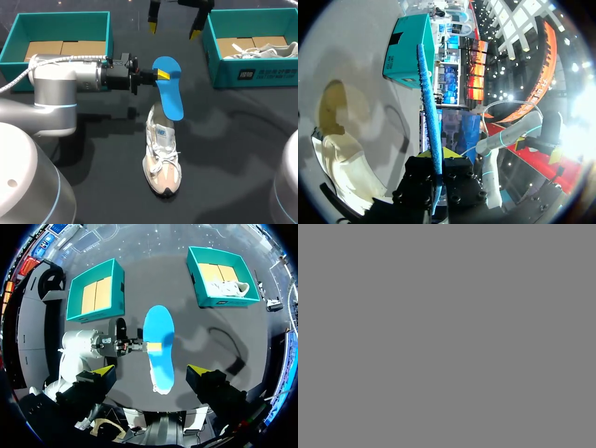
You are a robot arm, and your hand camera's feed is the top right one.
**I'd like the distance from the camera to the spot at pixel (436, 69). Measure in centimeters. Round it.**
About 683 cm

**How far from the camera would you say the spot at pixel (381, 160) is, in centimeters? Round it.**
About 28 cm

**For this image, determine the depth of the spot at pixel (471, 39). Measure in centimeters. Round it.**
About 604 cm

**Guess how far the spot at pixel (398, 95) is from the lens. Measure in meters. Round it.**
About 0.45 m

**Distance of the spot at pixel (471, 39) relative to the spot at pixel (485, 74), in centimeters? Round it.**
About 318 cm

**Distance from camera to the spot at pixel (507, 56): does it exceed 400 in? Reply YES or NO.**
NO

